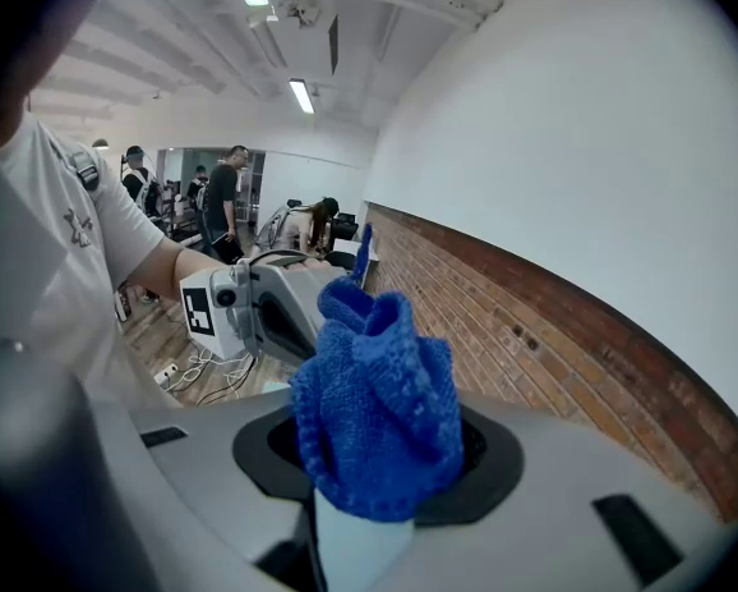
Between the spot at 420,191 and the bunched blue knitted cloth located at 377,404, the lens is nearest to the bunched blue knitted cloth located at 377,404.
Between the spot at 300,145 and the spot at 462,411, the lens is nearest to the spot at 462,411.
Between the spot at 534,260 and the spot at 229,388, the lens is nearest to the spot at 534,260.
